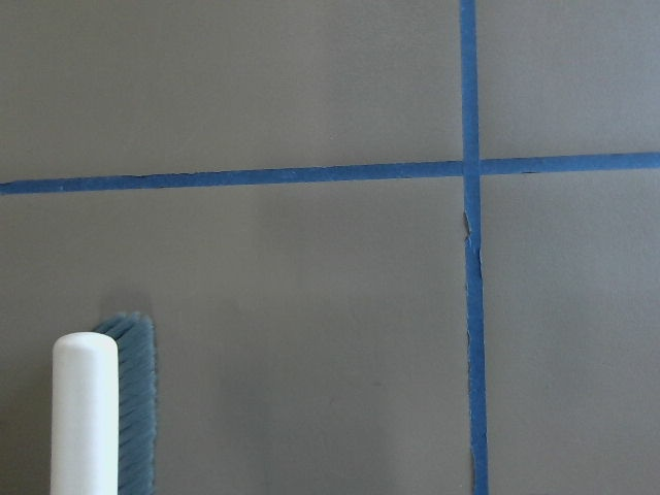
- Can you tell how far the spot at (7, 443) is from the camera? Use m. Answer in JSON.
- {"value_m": 0.340}
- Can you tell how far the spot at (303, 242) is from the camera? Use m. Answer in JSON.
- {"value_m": 0.320}
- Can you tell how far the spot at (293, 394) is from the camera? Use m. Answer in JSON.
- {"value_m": 0.316}
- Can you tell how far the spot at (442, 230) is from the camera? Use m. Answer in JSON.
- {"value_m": 0.308}
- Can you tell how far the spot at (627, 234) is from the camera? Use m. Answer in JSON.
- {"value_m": 0.294}
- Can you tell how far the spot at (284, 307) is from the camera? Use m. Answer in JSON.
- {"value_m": 0.319}
